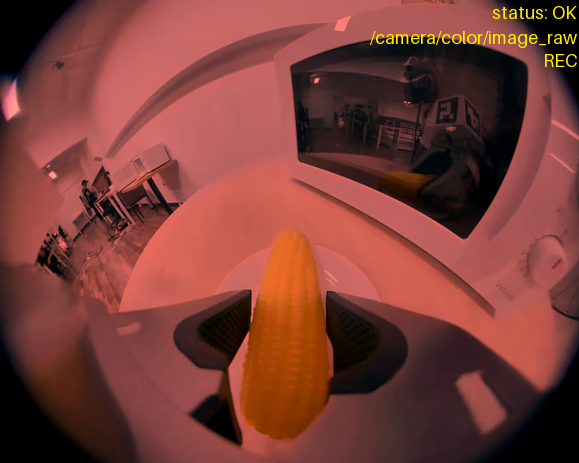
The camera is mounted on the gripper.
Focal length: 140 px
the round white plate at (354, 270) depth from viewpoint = 13.0 cm
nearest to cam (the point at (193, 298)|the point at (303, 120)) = the point at (193, 298)
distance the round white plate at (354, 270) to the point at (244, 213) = 19.3 cm
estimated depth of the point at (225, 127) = 96.8 cm
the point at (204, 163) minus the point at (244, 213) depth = 103.2 cm
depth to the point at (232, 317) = 6.7 cm
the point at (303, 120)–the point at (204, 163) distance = 153.8 cm
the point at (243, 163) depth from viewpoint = 119.5 cm
